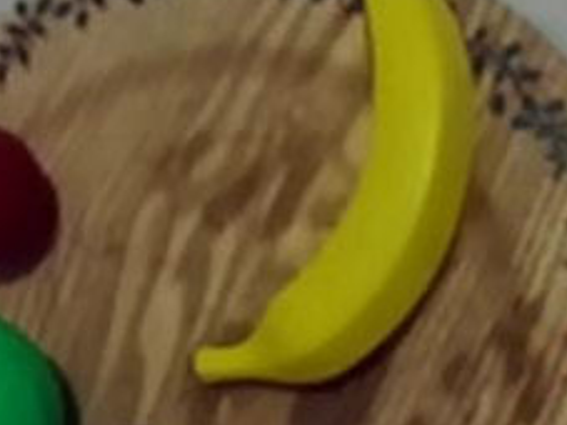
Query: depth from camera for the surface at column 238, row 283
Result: Measured from the camera, the surface at column 238, row 283 is 34.9 cm away.
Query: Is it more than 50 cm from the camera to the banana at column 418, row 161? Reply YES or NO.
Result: NO
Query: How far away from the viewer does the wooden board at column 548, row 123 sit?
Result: The distance between the lens and the wooden board at column 548, row 123 is 33.7 cm.
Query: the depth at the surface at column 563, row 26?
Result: The distance between the lens and the surface at column 563, row 26 is 34.9 cm.
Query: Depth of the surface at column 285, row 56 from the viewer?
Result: Looking through the camera, the surface at column 285, row 56 is about 37.3 cm away.
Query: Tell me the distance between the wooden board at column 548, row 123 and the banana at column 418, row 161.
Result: Measured point to point, the wooden board at column 548, row 123 and the banana at column 418, row 161 are 6.0 cm apart.
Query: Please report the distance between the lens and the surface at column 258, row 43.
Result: The camera's distance to the surface at column 258, row 43 comes out to 37.8 cm.
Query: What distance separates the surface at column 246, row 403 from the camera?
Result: The surface at column 246, row 403 sits 33.3 cm from the camera.
